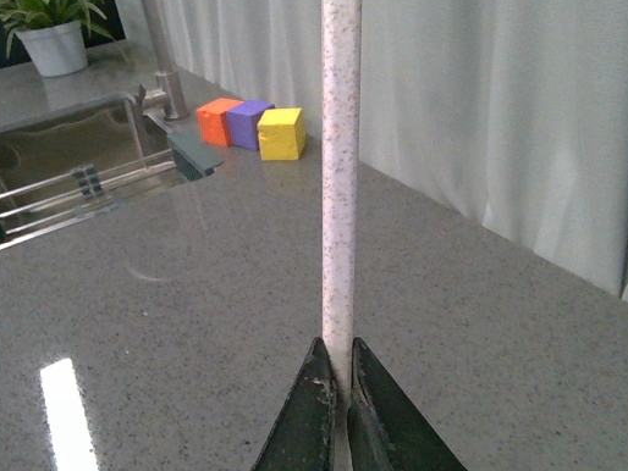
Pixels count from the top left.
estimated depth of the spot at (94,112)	1.105 m
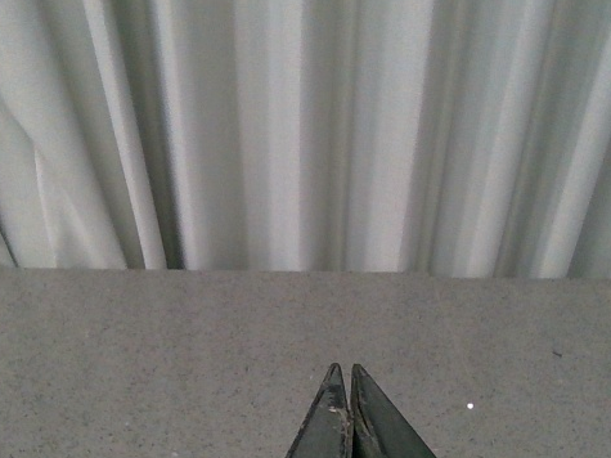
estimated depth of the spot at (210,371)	0.505 m
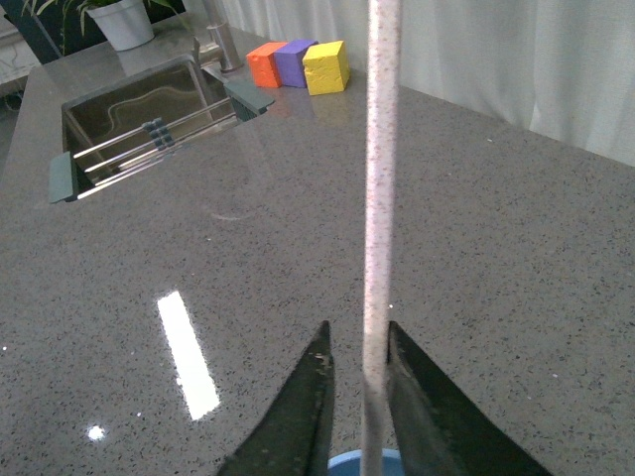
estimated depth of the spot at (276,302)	0.341 m
